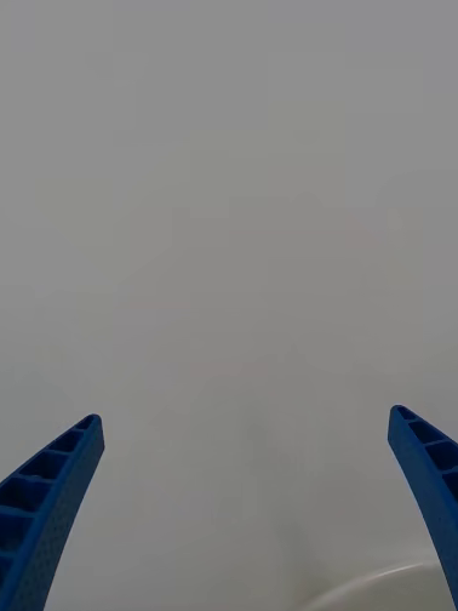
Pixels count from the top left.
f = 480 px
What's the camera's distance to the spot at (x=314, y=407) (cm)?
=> Estimated at 23.3 centimetres.
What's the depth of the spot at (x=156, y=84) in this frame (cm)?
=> About 24.5 centimetres from the camera.
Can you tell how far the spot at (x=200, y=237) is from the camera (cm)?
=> Around 24.3 centimetres.
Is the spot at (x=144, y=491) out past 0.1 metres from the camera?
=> yes
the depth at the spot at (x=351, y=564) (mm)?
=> Somewhere near 235 millimetres.
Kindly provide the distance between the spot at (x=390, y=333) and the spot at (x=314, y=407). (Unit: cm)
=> I get 5.1 centimetres.
